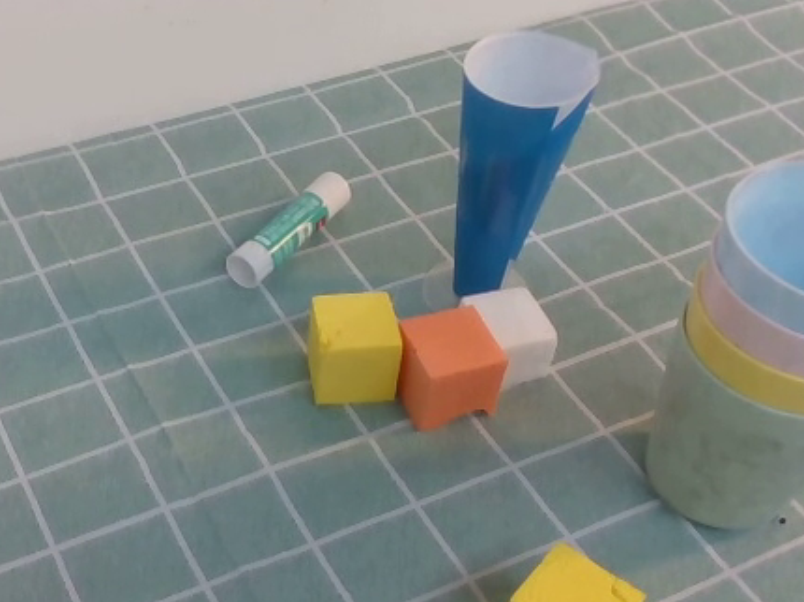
**If the photo were rotated 180 degrees, would the yellow cup near (x=791, y=393) be to the right or left of the orange block near (x=455, y=363)?**
left

**Which side of the light blue cup near (x=778, y=251) is the inner side, facing the orange block near (x=455, y=363), in the image, left or right?**
left

**With y measured downward from the top of the image, whose center has the higher y number, the light blue cup near (x=778, y=251) or the yellow cup near (x=791, y=393)?**
the yellow cup

**For someone facing the lens head-on, which arm, right or left, could reach the light blue cup near (x=778, y=251) without crossing their body?**
left

**If this photo were flipped left-to-right, on which side would the yellow cup near (x=791, y=393) appear, left or right?**
left

